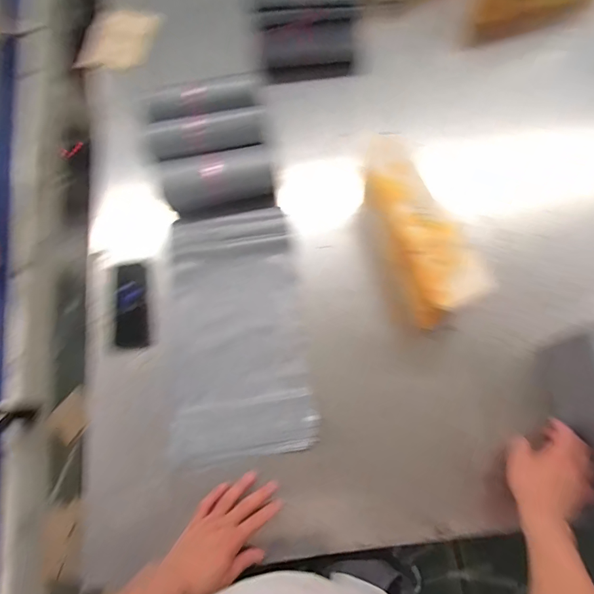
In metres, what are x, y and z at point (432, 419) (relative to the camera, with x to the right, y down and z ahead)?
(0.238, 0.215, 0.676)

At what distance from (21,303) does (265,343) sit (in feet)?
2.002

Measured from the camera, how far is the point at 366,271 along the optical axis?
73.9 cm

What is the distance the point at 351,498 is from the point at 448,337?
32.2 centimetres

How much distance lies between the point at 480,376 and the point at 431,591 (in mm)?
981

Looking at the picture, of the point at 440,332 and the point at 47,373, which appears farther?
the point at 47,373

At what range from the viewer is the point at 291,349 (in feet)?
2.276

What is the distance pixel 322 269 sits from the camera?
2.414 ft

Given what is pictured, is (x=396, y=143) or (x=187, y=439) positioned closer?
(x=187, y=439)

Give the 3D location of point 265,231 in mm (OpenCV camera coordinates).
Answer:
(-58, -125, 758)

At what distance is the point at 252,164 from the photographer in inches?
30.95

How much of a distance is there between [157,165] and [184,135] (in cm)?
7.5

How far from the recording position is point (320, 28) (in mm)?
838

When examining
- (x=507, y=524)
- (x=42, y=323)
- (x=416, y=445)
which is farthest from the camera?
(x=42, y=323)

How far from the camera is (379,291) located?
74.0cm

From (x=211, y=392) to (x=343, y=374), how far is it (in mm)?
233

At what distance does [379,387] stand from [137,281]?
0.487 meters

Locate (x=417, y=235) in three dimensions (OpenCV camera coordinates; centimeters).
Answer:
(18.6, -9.4, 59.4)

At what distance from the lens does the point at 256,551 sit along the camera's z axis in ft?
1.914

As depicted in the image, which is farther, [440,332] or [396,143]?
[396,143]

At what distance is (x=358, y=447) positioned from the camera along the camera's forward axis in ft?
2.214

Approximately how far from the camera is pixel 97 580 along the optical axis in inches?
22.28

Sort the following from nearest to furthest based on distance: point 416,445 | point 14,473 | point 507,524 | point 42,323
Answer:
1. point 507,524
2. point 416,445
3. point 14,473
4. point 42,323
